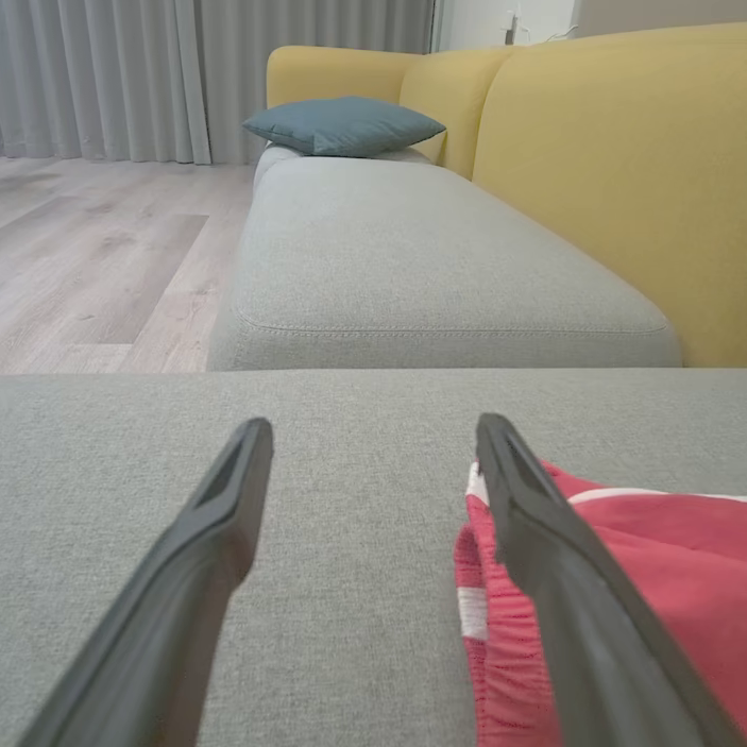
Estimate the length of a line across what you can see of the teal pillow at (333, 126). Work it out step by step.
Physical size ≈ 65.2 cm
Endpoints: (243, 126), (444, 126)
Size in pixels = 444 - 243 = 201 px
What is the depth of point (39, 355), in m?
1.107
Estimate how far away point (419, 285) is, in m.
0.603
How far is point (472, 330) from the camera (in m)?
0.565
